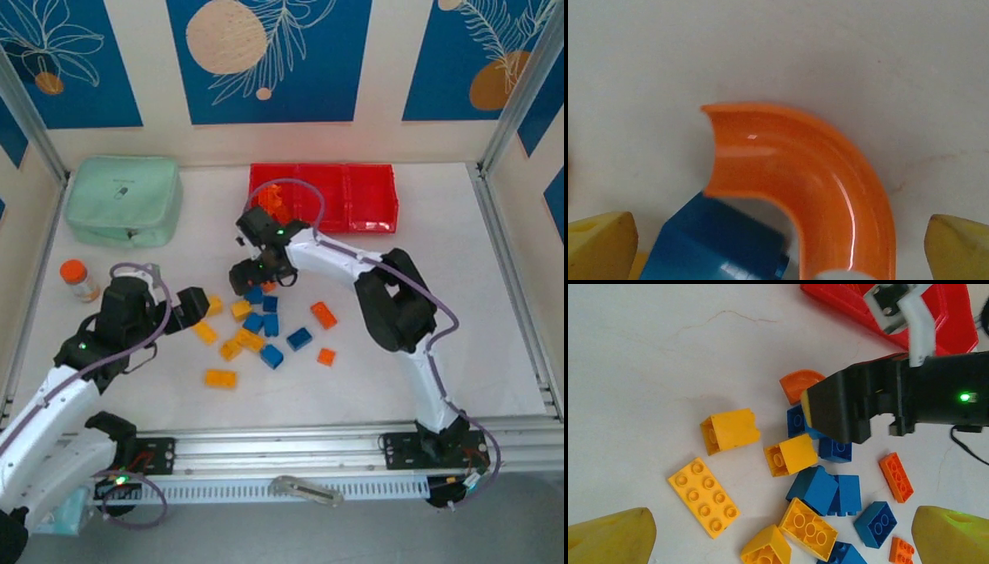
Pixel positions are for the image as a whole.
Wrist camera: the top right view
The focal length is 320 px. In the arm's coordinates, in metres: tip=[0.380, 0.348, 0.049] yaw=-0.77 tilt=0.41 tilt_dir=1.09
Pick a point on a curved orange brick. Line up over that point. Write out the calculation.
Curved orange brick: pixel (803, 180)
Going straight down, the gripper lands at: (786, 214)
Gap right in the image: about 0.005 m
Gap up in the image: about 0.011 m
Image right, in the arm's axes = (cos(yaw), sin(yaw)) = (cos(-0.77), sin(-0.77)) = (0.718, -0.696)
Image up, in the arm's axes = (-sin(yaw), cos(yaw)) = (0.696, 0.718)
Move = gap right * image right + gap up * image up = 0.005 * (0.718, -0.696) + 0.011 * (0.696, 0.718) = (0.011, 0.004) m
Goal = tip + move = (0.380, 0.348) + (0.011, 0.004) = (0.391, 0.352) m
Distance to move = sqrt(0.011^2 + 0.004^2) = 0.012 m
Lined up already (within 0.02 m)? 0.012 < 0.02, so yes
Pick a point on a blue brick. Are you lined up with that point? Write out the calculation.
Blue brick: pixel (710, 256)
Going straight down, the gripper lands at: (786, 214)
Gap right in the image: about -0.021 m
Gap up in the image: about -0.010 m
Image right, in the arm's axes = (cos(yaw), sin(yaw)) = (cos(-0.77), sin(-0.77)) = (0.718, -0.696)
Image up, in the arm's axes = (-sin(yaw), cos(yaw)) = (0.696, 0.718)
Move = gap right * image right + gap up * image up = -0.021 * (0.718, -0.696) + (-0.010) * (0.696, 0.718) = (-0.022, 0.007) m
Goal = tip + move = (0.380, 0.348) + (-0.022, 0.007) = (0.358, 0.355) m
Distance to move = sqrt((-0.022)^2 + 0.007^2) = 0.023 m
Lined up (within 0.02 m)? 0.023 >= 0.02, so no
